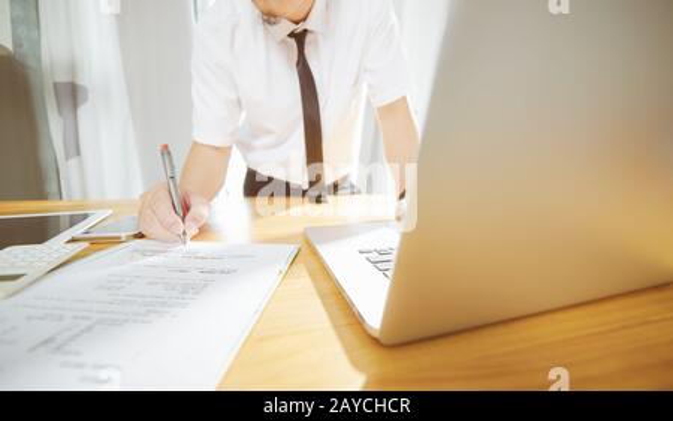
Question: For a two-finger grasp, how wide is the black pen seen at [174, 188] (cm)? Number only.
Answer: 1.1

Question: Can u tell how long the black pen seen at [174, 188] is
Answer in cm. Number only.
Answer: 13.5

